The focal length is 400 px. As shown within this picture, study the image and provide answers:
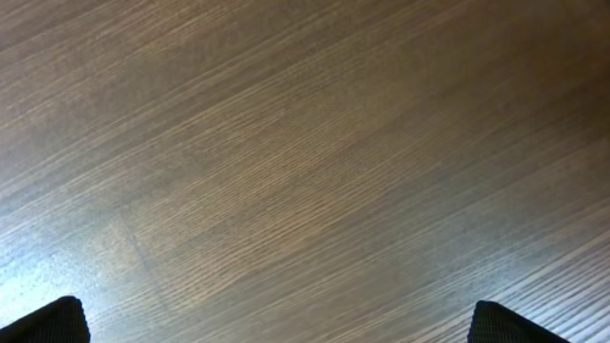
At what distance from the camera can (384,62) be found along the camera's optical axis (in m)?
0.34

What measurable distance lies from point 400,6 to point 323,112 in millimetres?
111

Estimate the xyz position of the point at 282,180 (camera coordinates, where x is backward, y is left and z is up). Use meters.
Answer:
(-0.335, 0.020, -0.007)

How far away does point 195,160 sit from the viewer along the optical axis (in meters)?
0.33

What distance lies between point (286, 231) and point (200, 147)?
102 mm

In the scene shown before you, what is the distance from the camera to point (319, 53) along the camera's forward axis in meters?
0.34

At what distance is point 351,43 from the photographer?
33.7 centimetres

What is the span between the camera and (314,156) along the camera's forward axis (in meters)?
0.34

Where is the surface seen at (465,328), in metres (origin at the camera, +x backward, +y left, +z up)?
(-0.345, -0.136, -0.135)

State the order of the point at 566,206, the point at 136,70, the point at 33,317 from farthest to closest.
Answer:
the point at 566,206
the point at 136,70
the point at 33,317

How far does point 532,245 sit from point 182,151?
12.15 inches

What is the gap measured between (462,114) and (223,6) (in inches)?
8.74

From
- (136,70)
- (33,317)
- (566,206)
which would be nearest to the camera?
(33,317)

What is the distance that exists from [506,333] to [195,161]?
286mm

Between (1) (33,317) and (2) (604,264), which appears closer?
(1) (33,317)

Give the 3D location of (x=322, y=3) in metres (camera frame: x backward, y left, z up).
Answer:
(-0.336, -0.014, 0.142)

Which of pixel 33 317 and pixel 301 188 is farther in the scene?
pixel 301 188

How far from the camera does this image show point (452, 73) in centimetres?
34.2

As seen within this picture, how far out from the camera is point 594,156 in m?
0.35

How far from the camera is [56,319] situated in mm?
79

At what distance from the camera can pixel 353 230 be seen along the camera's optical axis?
0.34m

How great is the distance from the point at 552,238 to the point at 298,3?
29.4cm

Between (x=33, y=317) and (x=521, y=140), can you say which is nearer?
(x=33, y=317)
